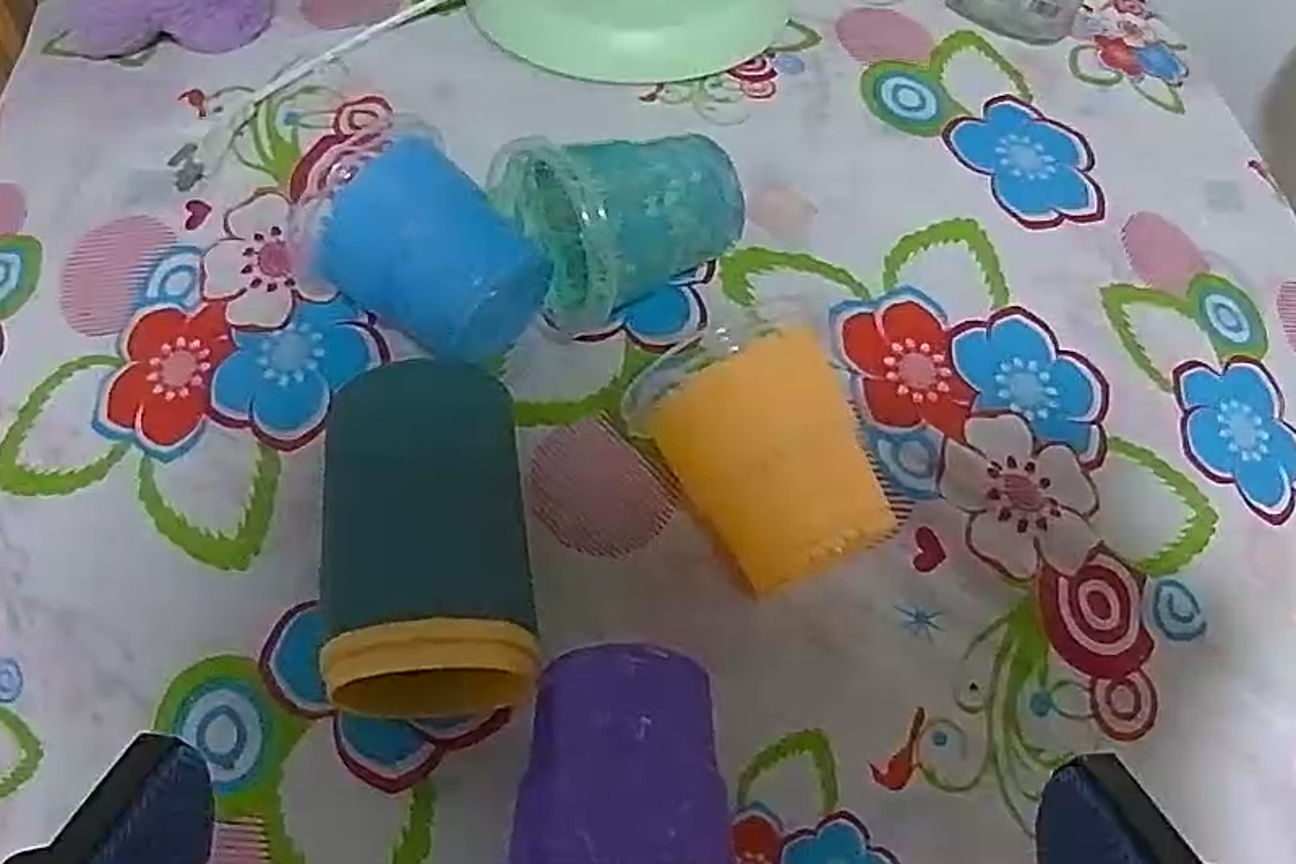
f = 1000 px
(1) How far should the jaws open to grab the blue plastic cup @ (406, 232), in centimetres?
Solution: 5.9 centimetres
(2) I'm wondering how far the teal cup @ (622, 218) is from the blue plastic cup @ (406, 232). (in centimetres)
Solution: 7.7 centimetres
(3) Along whichever side is longest, how long is the blue plastic cup @ (406, 232), in centimetres?
Solution: 8.8 centimetres
